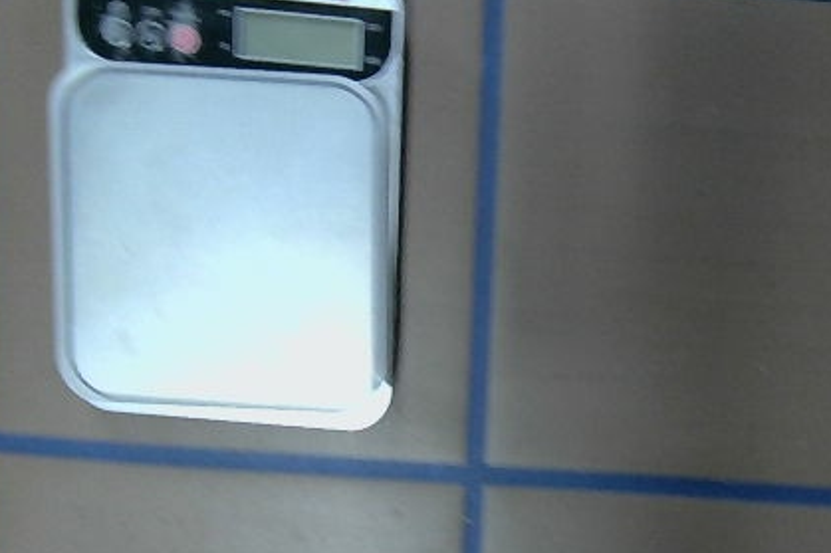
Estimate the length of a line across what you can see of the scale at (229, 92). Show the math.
True size ≈ 15.4 cm
Edges: (53, 180), (400, 191)
Apparent size = sqrt((400 - 53)^2 + (191 - 180)^2) = 347 px
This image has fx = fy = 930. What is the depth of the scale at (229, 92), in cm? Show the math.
Distance = focal length * true size / apparent size = 930 * 15.4 / 347 = 41.3 cm
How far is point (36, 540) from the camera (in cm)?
45.8
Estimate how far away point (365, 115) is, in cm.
41.3
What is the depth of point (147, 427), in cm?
45.3
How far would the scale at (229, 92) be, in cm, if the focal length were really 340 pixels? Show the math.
Distance = focal length * true size / apparent size = 340 * 15.4 / 347 = 15.1 cm
